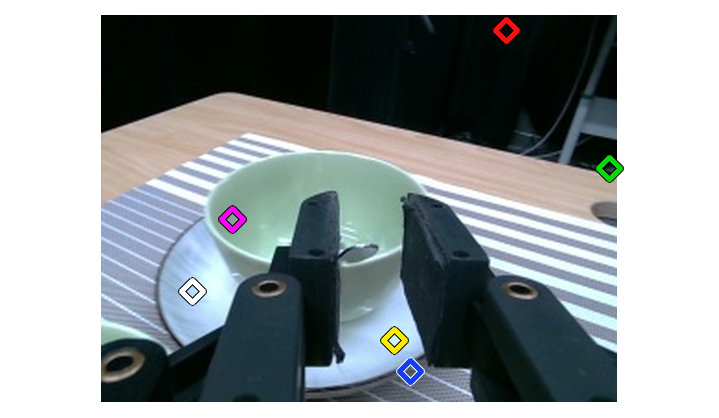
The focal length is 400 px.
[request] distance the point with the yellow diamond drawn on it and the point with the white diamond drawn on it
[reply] 122 mm.
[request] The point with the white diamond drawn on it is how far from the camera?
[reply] 232 mm.
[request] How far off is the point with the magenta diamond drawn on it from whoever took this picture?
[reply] 230 mm.
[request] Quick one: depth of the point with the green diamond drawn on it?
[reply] 1883 mm.
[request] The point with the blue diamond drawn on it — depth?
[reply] 213 mm.
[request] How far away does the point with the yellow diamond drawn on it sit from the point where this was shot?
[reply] 217 mm.
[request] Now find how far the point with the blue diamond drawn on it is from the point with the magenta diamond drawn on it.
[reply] 131 mm.
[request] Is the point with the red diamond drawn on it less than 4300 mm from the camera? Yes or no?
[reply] Yes.
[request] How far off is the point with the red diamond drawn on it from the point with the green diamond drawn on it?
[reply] 784 mm.
